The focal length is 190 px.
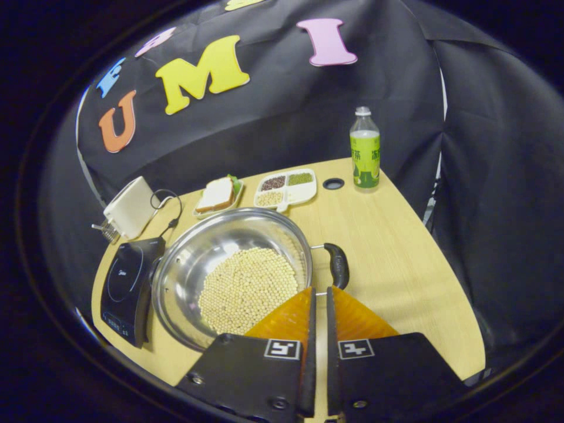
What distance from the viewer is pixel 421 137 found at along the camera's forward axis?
553 millimetres

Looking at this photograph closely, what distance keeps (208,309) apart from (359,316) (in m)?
0.260

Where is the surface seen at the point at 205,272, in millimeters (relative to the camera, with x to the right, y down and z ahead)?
(-148, 126, 320)

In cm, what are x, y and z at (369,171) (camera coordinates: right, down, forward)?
(17.8, -9.7, 35.2)

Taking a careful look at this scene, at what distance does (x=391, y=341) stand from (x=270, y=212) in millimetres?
265

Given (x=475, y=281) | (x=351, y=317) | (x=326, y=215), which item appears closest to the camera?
(x=351, y=317)

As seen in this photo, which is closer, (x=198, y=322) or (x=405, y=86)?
(x=198, y=322)

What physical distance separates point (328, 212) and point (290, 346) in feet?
1.111

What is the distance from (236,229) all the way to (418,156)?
2.496 ft

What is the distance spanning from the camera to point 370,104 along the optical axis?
53.0 centimetres

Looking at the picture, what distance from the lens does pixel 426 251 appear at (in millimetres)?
224

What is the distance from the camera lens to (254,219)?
12.64 inches

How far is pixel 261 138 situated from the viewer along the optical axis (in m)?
0.662

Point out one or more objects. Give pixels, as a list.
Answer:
- induction cooktop [126,288]

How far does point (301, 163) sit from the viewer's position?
28.50 inches

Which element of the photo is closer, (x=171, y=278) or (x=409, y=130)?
(x=171, y=278)

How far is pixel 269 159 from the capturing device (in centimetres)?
71.6

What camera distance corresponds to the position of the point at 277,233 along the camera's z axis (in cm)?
30.2
